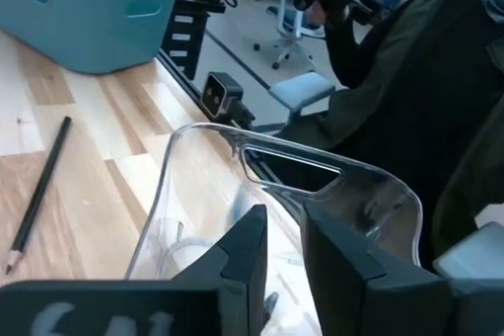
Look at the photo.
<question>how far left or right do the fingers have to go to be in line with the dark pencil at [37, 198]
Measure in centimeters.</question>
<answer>Should be 18.0cm left.</answer>
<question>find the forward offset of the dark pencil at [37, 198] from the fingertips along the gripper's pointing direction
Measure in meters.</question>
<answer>Estimated 0.127m.</answer>
